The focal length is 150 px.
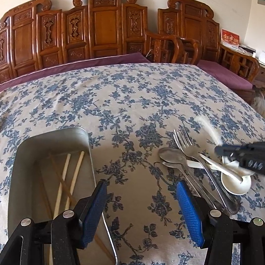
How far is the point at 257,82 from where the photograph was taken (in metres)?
1.102

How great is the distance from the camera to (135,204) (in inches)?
7.64

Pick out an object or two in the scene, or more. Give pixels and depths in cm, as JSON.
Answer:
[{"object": "fork", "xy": [184, 139], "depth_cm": 28.9}, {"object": "metal spoon", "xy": [171, 156], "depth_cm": 24.8}, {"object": "flowered tablecloth", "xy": [118, 93], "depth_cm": 41.8}, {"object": "metal tray", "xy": [83, 135], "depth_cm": 22.9}]

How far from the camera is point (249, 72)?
1004 mm

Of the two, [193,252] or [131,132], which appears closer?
[193,252]

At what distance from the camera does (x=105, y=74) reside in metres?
0.530

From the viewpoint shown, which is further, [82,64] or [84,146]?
[82,64]

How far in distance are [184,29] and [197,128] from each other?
4.298 feet

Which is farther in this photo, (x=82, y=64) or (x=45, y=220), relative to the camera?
(x=82, y=64)

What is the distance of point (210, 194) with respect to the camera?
0.662ft

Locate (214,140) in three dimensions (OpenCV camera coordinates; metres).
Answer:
(0.172, 0.015, 0.291)

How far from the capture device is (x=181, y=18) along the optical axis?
107.8 cm

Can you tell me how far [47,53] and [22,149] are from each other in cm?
116.7

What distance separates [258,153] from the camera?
14.4cm

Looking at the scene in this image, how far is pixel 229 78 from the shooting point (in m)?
0.900

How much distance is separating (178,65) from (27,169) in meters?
0.723

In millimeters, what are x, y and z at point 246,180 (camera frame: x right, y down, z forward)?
(193, 78, 197)

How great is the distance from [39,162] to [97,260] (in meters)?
0.190
